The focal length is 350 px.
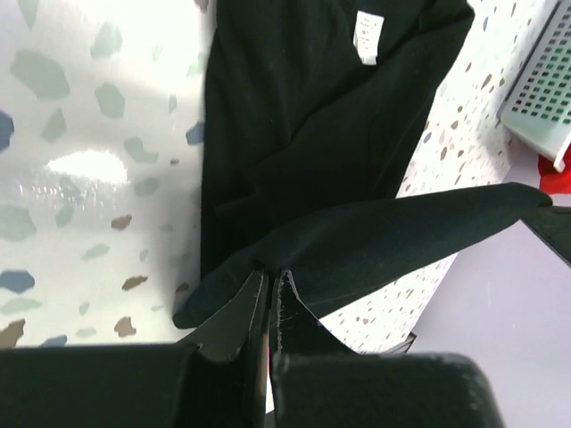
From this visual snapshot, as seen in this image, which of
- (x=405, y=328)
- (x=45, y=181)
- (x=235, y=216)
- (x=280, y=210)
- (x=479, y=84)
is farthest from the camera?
(x=405, y=328)

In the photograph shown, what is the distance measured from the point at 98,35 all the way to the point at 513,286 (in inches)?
34.56

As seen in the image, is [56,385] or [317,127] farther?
[317,127]

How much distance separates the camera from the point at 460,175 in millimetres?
544

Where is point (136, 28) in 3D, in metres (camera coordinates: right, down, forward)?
(-0.067, -0.081, 0.147)

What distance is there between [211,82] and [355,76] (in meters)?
0.114

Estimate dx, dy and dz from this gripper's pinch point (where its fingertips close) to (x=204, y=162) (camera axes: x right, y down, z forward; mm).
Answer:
(-42, -56, 54)

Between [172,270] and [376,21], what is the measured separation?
22.1cm

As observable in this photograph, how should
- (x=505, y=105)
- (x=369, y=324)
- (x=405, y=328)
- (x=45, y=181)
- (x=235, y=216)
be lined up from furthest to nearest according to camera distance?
(x=405, y=328) > (x=369, y=324) > (x=505, y=105) > (x=235, y=216) > (x=45, y=181)

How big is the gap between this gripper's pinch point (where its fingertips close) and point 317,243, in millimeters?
52

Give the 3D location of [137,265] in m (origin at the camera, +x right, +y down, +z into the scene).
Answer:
(-0.092, 0.029, 0.207)

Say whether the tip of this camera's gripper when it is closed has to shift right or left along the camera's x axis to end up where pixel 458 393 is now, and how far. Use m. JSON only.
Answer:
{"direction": "right", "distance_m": 0.023}

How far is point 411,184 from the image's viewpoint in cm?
42.6

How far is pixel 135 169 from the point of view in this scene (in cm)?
17.7

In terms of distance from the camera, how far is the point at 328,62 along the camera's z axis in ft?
0.732

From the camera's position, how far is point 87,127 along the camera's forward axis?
0.153m

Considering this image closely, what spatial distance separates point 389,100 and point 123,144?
0.689ft

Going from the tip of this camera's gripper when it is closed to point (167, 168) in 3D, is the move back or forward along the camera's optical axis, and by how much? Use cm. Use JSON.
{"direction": "forward", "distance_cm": 4.1}

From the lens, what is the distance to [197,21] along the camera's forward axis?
16.3 cm

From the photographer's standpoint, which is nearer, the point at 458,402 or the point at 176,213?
the point at 458,402

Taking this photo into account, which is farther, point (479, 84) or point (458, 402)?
point (479, 84)

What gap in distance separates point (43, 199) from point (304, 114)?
156mm

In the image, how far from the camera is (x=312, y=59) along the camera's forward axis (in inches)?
8.11

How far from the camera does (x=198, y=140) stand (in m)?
0.195

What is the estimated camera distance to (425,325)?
0.881 m

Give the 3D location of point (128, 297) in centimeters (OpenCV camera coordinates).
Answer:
(-10.1, 5.0, 21.3)

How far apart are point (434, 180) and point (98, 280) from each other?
16.62 inches
